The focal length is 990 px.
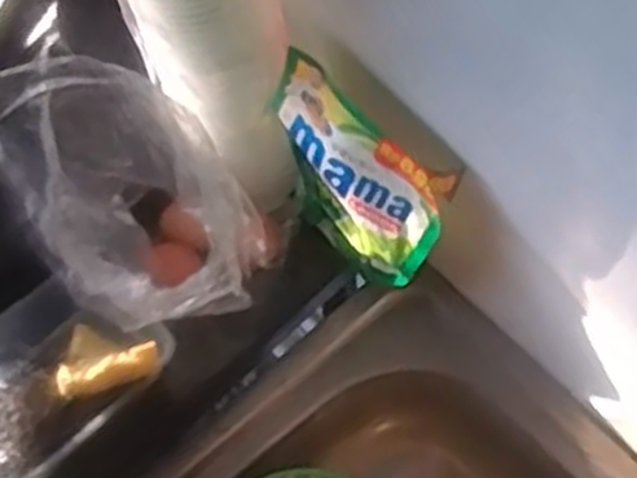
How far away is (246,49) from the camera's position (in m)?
0.665

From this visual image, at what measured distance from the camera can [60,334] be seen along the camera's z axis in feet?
2.550

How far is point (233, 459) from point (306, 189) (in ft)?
0.731

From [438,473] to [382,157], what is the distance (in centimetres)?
35.0

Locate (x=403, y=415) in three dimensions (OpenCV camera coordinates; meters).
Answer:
(0.075, 0.153, 0.876)

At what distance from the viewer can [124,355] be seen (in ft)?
2.359

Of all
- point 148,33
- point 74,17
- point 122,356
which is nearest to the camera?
point 148,33

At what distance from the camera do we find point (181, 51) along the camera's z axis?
646 mm

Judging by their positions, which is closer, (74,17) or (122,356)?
(122,356)

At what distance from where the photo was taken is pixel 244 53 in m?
0.667

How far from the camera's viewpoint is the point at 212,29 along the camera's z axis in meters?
0.638

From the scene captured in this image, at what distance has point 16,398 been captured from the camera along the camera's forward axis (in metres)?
0.726

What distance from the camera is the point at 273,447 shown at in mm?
823

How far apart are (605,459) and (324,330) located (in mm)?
246

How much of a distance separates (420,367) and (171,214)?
24.1cm

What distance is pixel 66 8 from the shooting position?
2.797 feet

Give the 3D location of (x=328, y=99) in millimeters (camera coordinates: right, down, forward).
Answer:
(7, -96, 674)

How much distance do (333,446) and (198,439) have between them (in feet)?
0.422

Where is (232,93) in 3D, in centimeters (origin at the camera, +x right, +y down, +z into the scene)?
(-6.0, -10.2, 69.3)

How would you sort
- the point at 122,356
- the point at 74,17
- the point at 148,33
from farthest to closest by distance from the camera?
the point at 74,17 → the point at 122,356 → the point at 148,33

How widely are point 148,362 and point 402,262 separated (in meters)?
0.196
